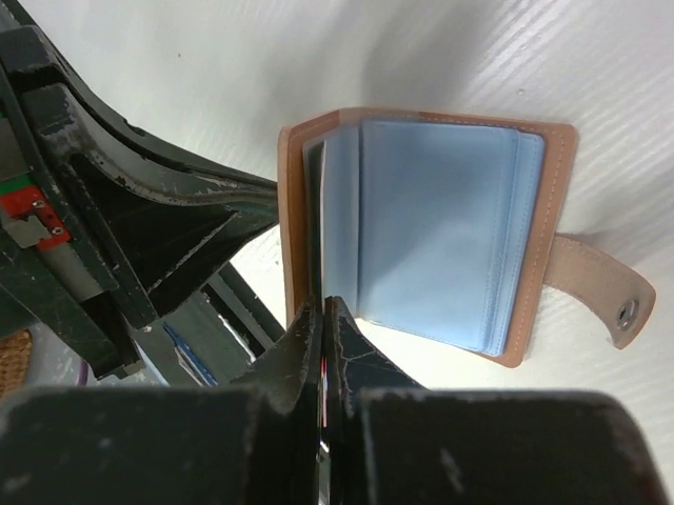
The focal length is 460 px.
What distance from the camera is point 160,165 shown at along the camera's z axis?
0.150m

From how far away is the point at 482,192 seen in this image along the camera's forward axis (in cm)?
17.7

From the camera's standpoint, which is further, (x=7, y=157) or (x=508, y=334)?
(x=508, y=334)

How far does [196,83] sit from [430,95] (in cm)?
13.2

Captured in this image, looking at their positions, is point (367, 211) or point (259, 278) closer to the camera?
point (367, 211)

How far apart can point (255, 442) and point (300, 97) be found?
19.8cm

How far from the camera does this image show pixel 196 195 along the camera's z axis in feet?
0.511

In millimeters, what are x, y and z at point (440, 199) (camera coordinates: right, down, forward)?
(42, -22, 185)

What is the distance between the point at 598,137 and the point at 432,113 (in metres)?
0.060

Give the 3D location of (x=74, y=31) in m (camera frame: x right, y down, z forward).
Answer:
(-0.165, -0.139, 0.281)

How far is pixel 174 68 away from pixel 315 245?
159 millimetres

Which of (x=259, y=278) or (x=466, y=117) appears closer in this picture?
(x=466, y=117)

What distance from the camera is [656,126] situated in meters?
0.146

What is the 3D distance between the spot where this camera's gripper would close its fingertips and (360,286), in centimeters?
6.5

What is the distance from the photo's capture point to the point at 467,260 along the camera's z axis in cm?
19.0

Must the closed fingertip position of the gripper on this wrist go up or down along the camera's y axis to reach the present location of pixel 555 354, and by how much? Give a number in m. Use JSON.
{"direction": "down", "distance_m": 0.026}

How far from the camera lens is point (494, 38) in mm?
161

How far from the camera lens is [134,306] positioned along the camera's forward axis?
0.538ft

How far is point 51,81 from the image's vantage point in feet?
0.387

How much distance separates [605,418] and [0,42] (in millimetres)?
150

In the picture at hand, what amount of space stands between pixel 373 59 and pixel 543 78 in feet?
0.218

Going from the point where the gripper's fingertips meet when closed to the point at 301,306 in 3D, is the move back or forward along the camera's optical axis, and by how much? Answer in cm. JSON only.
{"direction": "back", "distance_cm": 1.9}

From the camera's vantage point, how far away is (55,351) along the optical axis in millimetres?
496

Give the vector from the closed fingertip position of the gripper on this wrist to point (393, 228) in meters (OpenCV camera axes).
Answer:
(0.029, -0.027, 0.047)

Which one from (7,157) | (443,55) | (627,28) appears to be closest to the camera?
(7,157)

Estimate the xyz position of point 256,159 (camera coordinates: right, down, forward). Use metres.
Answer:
(-0.043, -0.049, 0.241)

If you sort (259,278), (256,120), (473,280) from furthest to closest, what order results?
(259,278), (256,120), (473,280)
